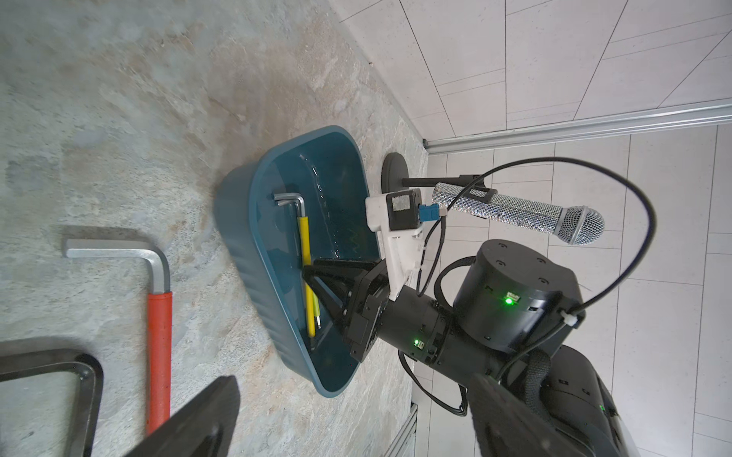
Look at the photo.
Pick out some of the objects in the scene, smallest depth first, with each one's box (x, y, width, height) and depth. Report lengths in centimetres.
- red handled hex key: [63, 239, 109, 196], 17.1 cm
- yellow handled hex key: [274, 193, 47, 145], 30.4 cm
- silver glitter microphone: [432, 183, 172, 62], 32.7 cm

